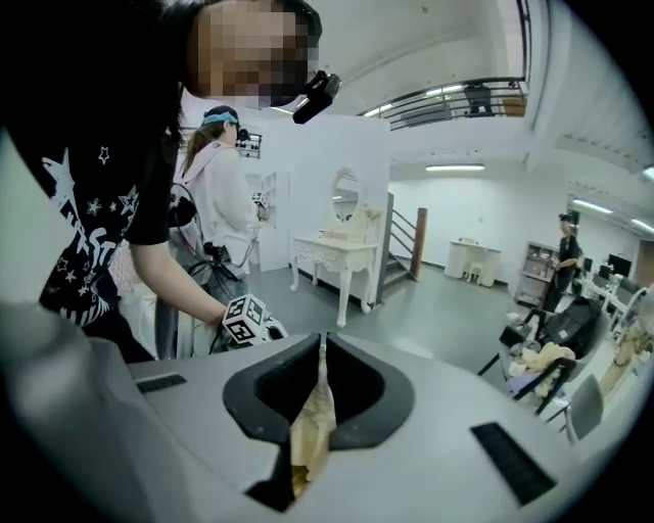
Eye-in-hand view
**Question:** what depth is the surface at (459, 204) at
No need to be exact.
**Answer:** roughly 2.7 m

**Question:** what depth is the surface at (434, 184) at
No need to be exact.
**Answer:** roughly 3.0 m

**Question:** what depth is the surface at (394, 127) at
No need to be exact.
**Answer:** roughly 2.6 m

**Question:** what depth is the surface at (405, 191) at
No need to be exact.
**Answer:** roughly 3.6 m

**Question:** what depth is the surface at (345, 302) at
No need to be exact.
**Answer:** roughly 1.4 m

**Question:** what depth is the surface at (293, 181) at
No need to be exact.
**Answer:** roughly 2.5 m

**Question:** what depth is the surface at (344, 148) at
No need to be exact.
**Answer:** roughly 1.6 m

